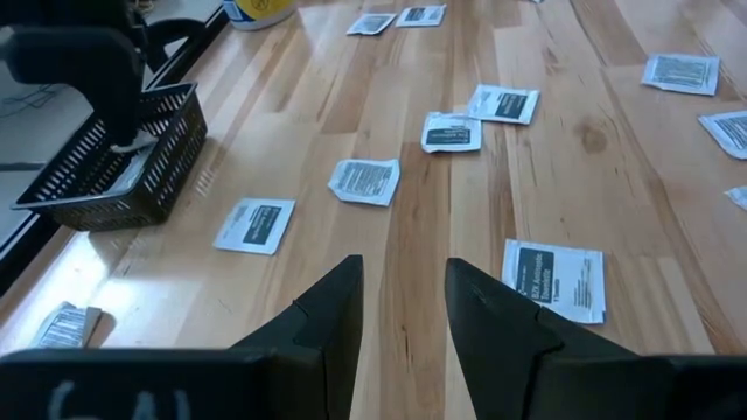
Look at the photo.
Q1. Suppose the image is cut down the middle and the two halves trade places. Would the thin white packet at (683,74) then sit in the left-hand half?
A: no B: yes
A1. B

Q2. If one arm comes in from the left edge of the photo and another from the right, which arm is nearer to the thin white packet at (683,74), right or left?
A: right B: left
A2. A

